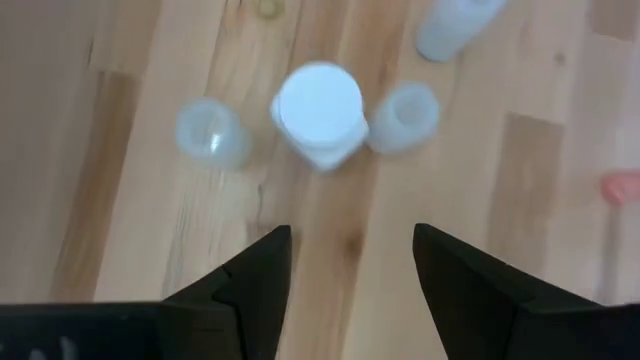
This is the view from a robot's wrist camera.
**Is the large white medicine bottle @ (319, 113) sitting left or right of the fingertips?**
Left.

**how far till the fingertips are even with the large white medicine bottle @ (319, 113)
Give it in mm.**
56 millimetres.

